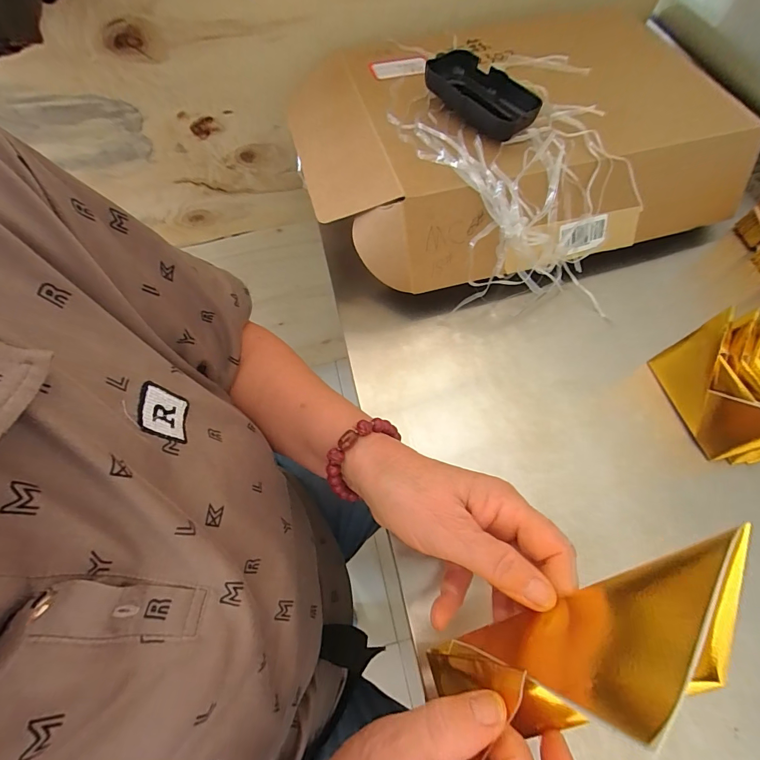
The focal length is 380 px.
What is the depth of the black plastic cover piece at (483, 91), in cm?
35.6
